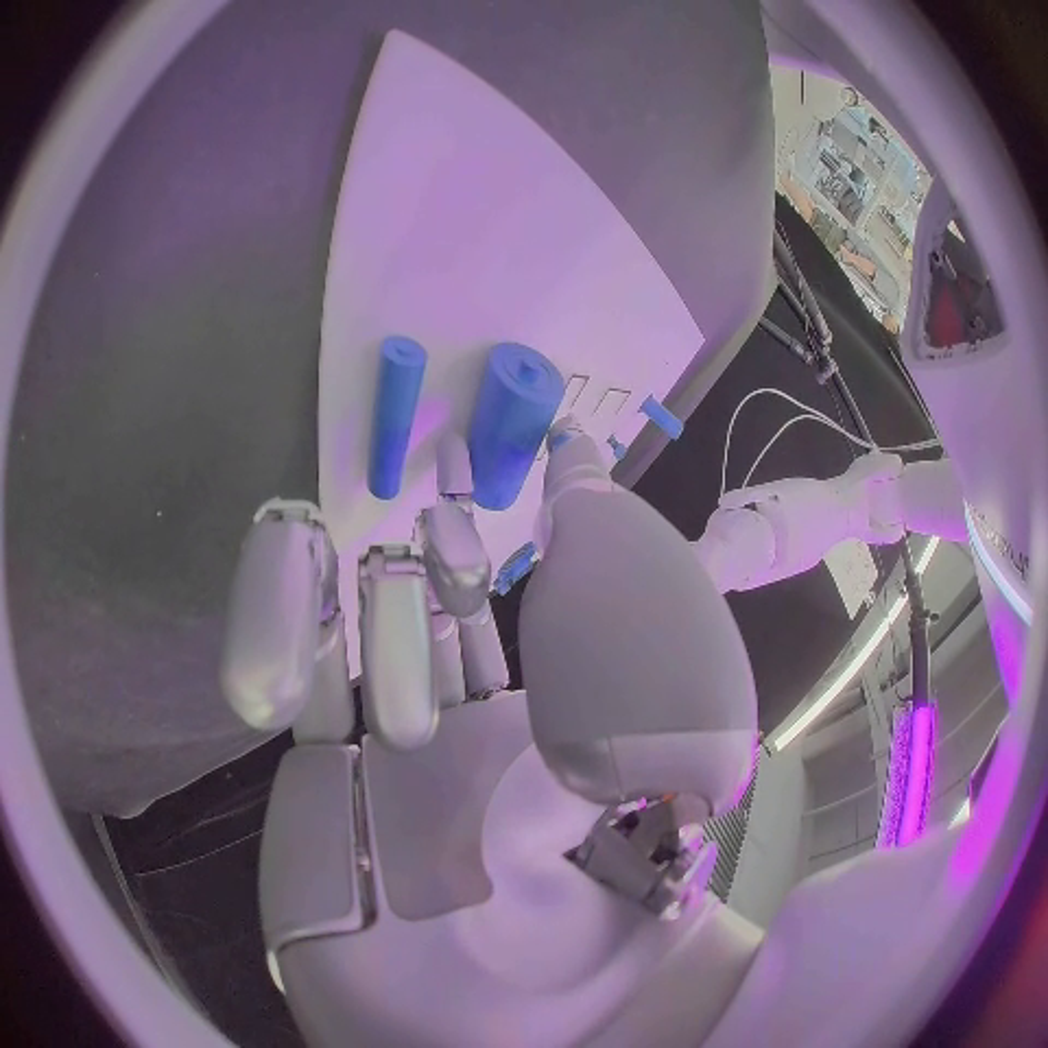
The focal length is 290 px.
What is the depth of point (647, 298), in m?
0.151
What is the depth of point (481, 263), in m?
0.080
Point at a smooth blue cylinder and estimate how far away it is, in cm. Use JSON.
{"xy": [402, 361], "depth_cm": 7.5}
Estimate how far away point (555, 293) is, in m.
0.108
